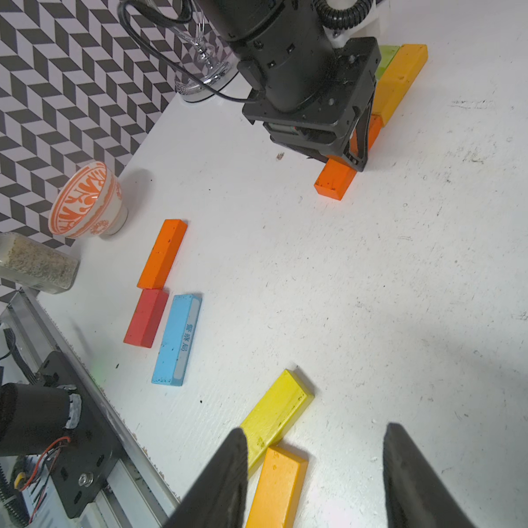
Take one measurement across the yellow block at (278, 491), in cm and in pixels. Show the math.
Real size ~ 3.0 cm
Opposite edges: (257, 486), (299, 497)
Apparent size = sqrt((299 - 257)**2 + (497 - 486)**2) = 43 px
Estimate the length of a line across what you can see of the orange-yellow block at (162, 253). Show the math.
Real size ~ 8.4 cm
Opposite edges: (149, 288), (176, 219)
Apparent size = sqrt((176 - 149)**2 + (288 - 219)**2) = 74 px
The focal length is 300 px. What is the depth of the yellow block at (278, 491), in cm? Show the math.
Depth = focal length * real size / apparent size = 300 * 3.0 / 43 = 20.9 cm
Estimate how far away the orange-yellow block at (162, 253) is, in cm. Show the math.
Depth = focal length * real size / apparent size = 300 * 8.4 / 74 = 34.1 cm
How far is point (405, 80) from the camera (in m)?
0.30
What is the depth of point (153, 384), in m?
0.29
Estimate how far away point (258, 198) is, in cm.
33.5
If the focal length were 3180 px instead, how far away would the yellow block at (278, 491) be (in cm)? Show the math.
Depth = focal length * real size / apparent size = 3180 * 3.0 / 43 = 221.9 cm
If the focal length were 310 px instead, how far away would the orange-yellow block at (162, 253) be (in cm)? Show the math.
Depth = focal length * real size / apparent size = 310 * 8.4 / 74 = 35.2 cm
